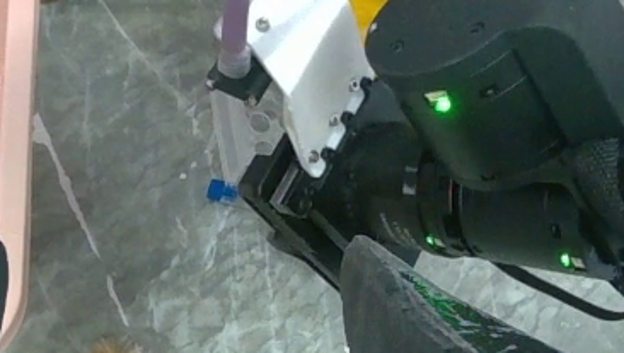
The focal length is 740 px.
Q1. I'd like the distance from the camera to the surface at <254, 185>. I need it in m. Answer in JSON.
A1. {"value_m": 0.327}

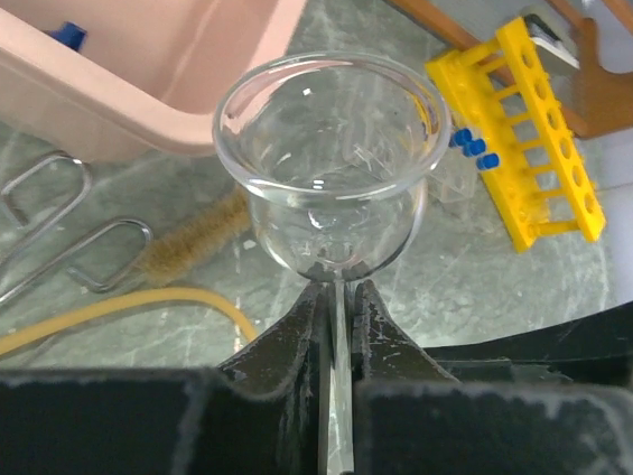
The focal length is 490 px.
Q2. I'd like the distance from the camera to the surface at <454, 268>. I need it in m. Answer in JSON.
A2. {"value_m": 0.466}

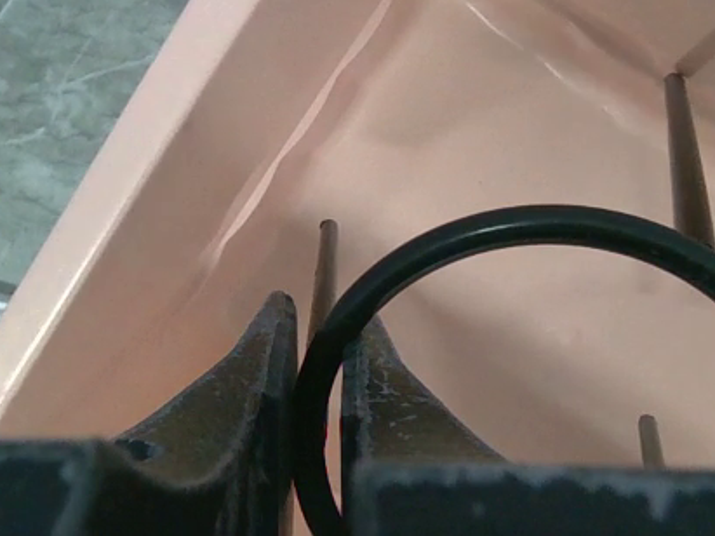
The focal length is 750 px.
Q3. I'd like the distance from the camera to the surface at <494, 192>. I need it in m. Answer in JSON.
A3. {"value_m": 0.281}

